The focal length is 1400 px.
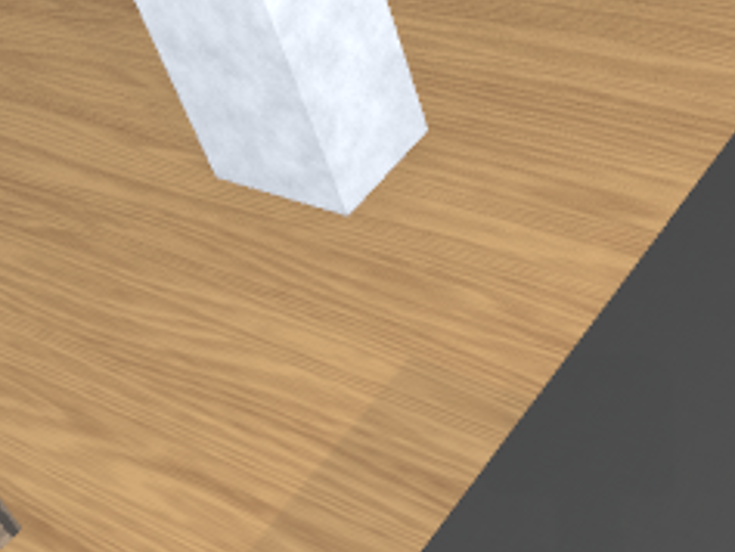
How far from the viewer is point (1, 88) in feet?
9.217

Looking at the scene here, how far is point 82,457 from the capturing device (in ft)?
6.485

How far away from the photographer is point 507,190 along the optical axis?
2.136 m

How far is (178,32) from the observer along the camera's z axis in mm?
2128

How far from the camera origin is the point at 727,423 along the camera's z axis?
0.648 metres

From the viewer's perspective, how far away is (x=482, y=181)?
216.9cm

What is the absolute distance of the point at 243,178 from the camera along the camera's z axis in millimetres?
2316

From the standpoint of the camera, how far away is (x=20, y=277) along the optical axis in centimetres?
232.8
